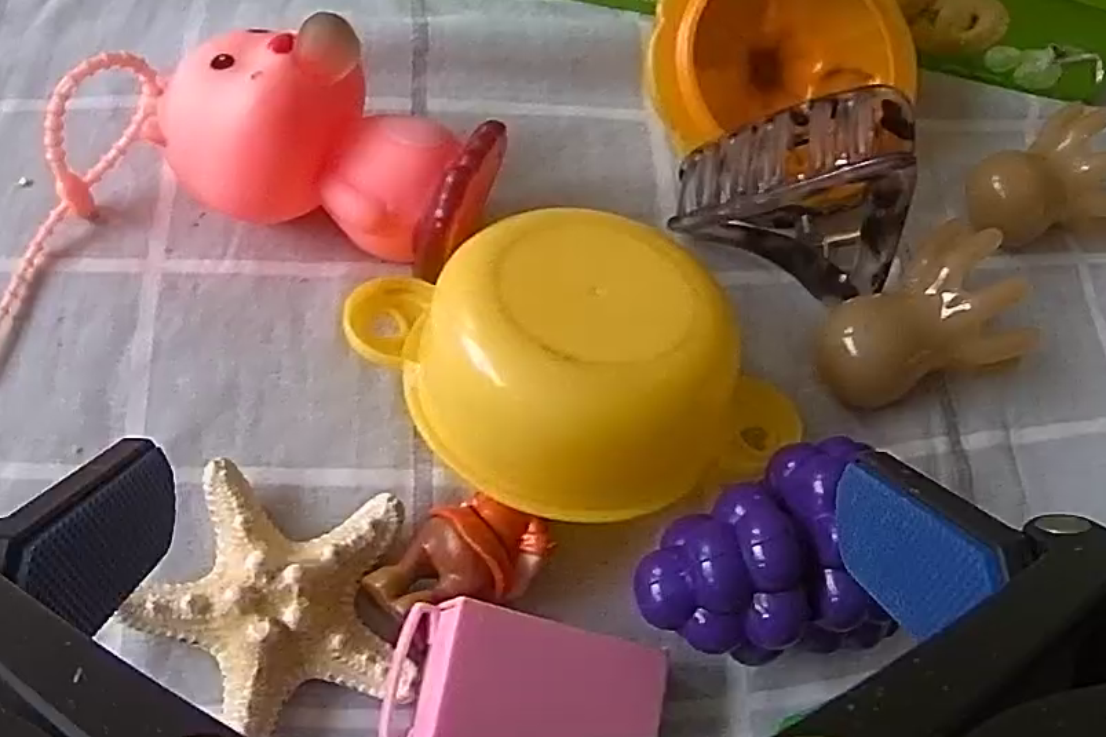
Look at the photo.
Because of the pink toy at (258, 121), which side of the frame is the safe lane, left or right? right
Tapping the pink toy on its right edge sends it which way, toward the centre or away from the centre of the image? away from the centre
